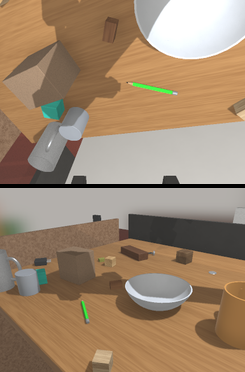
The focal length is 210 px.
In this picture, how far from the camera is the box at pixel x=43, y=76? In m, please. 0.337 m
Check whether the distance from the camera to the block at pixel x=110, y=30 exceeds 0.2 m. Yes
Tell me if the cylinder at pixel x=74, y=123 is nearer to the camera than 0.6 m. Yes
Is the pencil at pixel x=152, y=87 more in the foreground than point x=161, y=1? No
